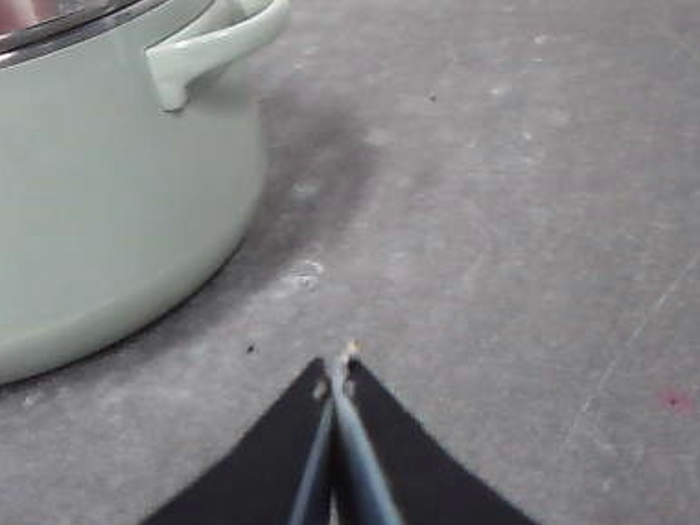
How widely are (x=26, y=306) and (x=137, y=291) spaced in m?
0.04

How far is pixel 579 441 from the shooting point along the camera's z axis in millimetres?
281

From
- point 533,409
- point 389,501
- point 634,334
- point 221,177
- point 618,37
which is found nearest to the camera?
point 389,501

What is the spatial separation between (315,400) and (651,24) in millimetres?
525

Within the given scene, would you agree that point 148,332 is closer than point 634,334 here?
No

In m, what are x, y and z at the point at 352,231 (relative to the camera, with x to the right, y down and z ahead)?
(0.001, -0.015, 0.404)

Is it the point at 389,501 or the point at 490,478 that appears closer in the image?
the point at 389,501

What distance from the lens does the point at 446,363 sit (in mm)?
319

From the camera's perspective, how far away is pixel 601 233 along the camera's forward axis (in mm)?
374

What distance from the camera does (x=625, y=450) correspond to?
276mm

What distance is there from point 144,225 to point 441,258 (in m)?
0.14

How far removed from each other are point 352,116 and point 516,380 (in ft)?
0.82

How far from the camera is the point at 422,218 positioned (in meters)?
0.41

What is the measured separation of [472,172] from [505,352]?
0.14m

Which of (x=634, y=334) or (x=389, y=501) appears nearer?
(x=389, y=501)

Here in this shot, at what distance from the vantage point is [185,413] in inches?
12.41

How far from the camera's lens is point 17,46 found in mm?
263

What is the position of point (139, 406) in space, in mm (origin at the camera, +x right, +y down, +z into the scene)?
(-81, 55, 321)

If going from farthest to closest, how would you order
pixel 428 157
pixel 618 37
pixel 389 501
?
pixel 618 37
pixel 428 157
pixel 389 501

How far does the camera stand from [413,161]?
17.79 inches

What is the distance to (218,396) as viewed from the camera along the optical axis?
320mm

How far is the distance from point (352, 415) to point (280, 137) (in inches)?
15.90

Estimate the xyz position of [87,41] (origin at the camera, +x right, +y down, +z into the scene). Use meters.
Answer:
(-0.089, -0.075, 0.277)
